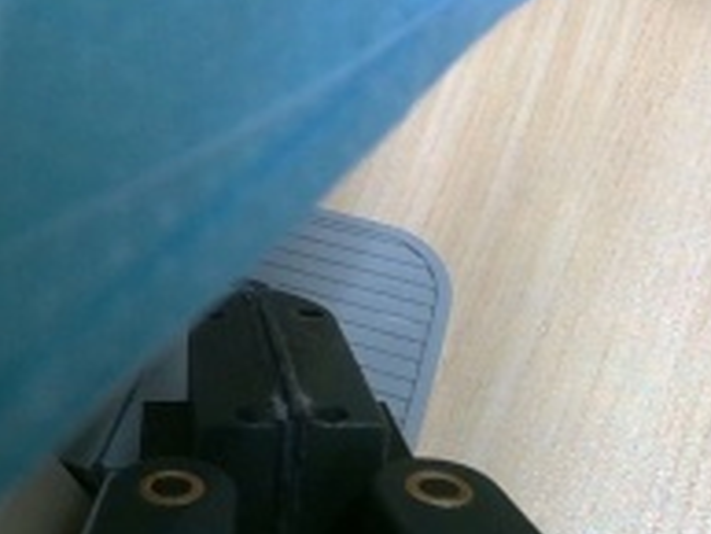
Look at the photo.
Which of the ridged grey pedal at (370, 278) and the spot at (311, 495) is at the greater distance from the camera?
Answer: ridged grey pedal at (370, 278)
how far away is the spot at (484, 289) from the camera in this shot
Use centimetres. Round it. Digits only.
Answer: 14
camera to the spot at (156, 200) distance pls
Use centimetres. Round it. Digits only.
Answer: 11
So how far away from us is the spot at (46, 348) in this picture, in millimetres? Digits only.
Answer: 100
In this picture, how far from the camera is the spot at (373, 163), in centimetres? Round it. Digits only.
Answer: 15
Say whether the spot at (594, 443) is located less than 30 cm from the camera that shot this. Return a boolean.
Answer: True
